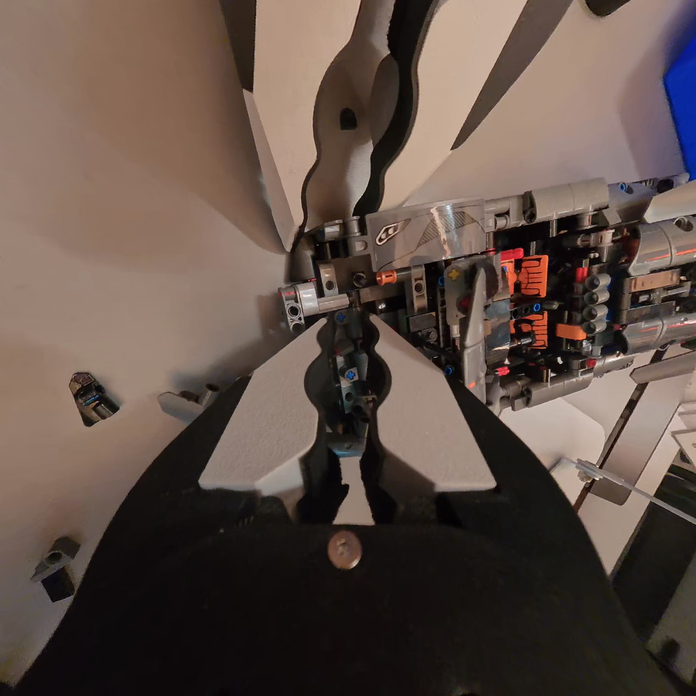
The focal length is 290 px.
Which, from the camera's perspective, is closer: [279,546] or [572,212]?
[279,546]

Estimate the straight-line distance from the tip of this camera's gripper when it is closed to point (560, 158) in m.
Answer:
0.19

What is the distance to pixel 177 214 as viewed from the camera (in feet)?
0.42

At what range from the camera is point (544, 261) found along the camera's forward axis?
0.534 feet

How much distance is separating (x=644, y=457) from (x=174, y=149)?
1.740 ft

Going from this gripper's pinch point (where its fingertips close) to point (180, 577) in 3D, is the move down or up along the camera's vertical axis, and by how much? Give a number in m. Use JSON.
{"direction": "down", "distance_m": 0.051}

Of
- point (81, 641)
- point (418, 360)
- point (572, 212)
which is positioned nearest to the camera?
point (81, 641)

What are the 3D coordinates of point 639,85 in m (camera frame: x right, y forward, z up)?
(0.213, 0.213, 0.192)

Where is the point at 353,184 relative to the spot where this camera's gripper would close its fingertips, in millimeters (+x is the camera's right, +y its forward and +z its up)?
(3, 1, 71)

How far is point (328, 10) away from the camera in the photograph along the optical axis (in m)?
0.07

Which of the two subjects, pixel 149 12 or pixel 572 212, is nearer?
pixel 149 12

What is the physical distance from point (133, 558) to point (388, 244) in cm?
12.1

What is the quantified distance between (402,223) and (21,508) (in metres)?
0.21

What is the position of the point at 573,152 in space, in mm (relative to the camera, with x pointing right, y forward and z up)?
(158, 204, 137)

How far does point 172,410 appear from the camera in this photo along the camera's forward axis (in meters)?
0.13

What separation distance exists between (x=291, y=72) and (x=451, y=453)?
11.2 cm

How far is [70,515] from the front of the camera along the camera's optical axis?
0.14 metres

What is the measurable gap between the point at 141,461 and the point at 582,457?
366 mm

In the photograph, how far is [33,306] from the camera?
0.12m

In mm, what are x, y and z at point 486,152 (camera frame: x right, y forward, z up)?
(85, 178, 120)

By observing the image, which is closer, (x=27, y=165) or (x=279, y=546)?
(x=279, y=546)

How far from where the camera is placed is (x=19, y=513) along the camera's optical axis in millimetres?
128

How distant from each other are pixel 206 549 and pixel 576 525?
2.70 inches

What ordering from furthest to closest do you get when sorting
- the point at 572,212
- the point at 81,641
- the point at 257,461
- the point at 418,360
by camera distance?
the point at 572,212 → the point at 418,360 → the point at 257,461 → the point at 81,641

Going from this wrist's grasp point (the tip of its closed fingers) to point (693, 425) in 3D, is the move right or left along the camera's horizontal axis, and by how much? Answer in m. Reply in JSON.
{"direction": "right", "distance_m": 0.137}

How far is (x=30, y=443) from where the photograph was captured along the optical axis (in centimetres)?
12.4

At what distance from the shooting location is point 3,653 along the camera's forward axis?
13.7cm
